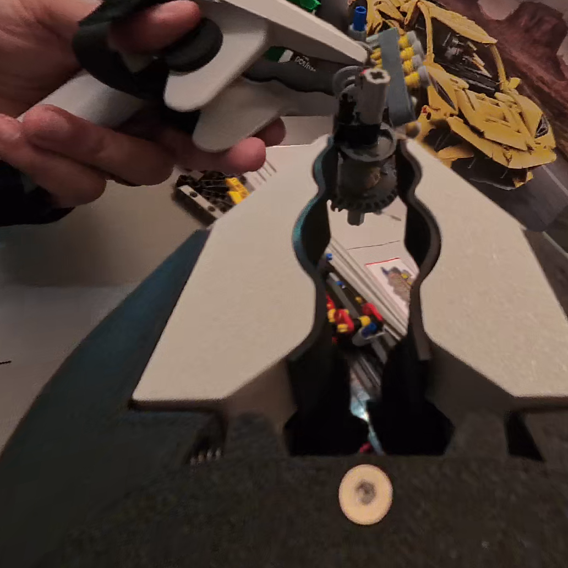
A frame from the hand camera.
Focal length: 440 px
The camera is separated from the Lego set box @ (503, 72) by 16 in.
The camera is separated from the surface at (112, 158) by 8 in.
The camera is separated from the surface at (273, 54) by 21 in.
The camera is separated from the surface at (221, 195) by 13 in.
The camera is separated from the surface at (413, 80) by 6 in.
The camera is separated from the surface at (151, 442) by 3 in.
